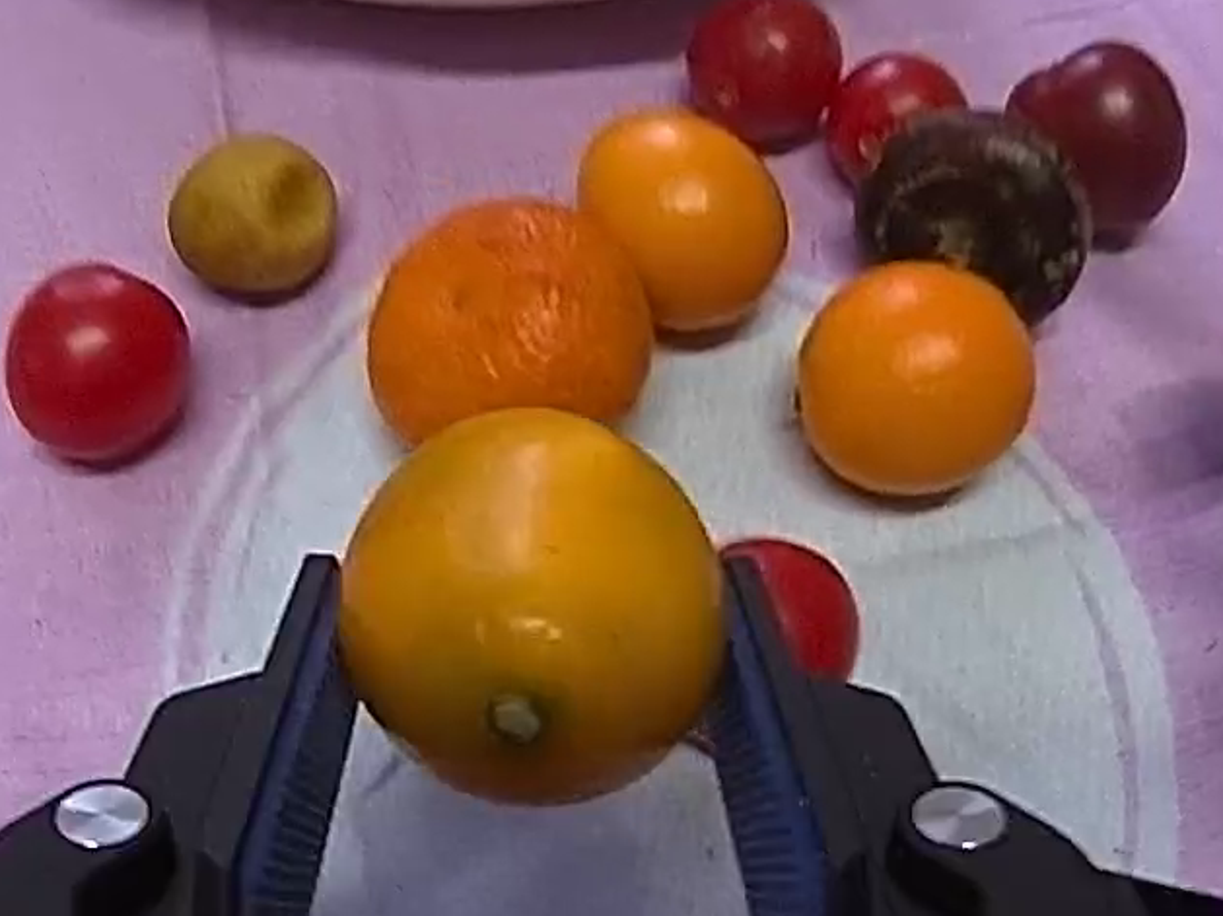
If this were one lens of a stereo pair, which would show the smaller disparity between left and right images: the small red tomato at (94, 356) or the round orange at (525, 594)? the small red tomato
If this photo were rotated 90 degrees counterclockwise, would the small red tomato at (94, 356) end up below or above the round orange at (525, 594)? below
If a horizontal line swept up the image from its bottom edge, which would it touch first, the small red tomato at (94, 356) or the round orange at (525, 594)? the round orange
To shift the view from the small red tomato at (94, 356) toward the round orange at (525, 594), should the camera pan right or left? right
